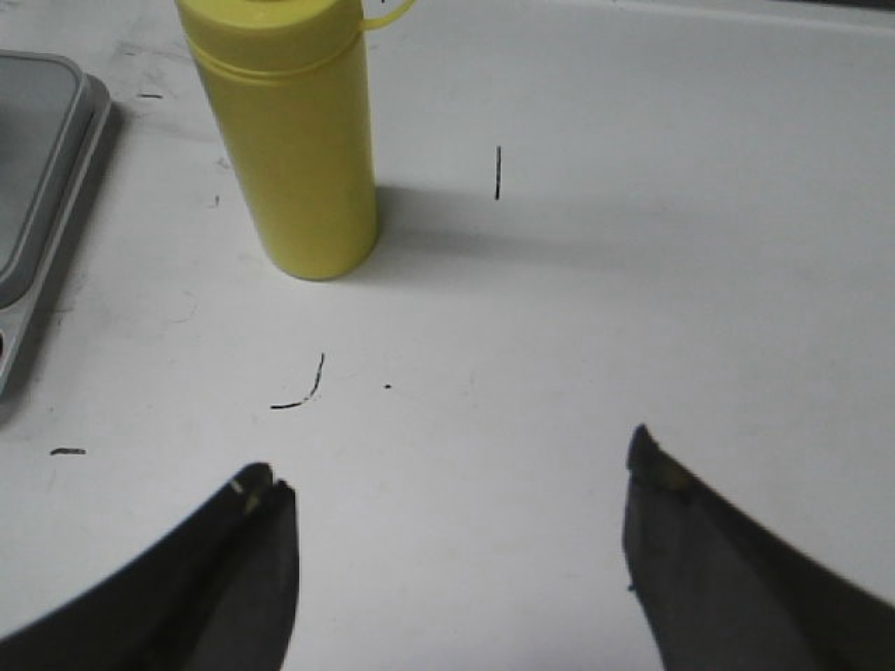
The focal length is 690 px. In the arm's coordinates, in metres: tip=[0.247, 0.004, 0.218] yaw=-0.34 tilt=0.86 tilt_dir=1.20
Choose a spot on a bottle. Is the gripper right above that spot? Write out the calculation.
Bottle: at (281, 63)
Spot straight below the gripper: (446, 621)
Error right in the image ≈ -0.053 m
Error up in the image ≈ 0.157 m
Image right, in the arm's axes = (cos(yaw), sin(yaw)) = (cos(-0.34), sin(-0.34)) = (0.943, -0.333)
Image up, in the arm's axes = (-sin(yaw), cos(yaw)) = (0.333, 0.943)
Move = error right × image right + error up × image up = -0.053 × (0.943, -0.333) + 0.157 × (0.333, 0.943) = (0.002, 0.166) m
Goal = tip + move = (0.247, 0.004) + (0.002, 0.166) = (0.249, 0.170) m
Distance to move = √(0.002² + 0.166²) = 0.166 m
Lined up (within 0.02 m)? 0.166 ≥ 0.02, so no
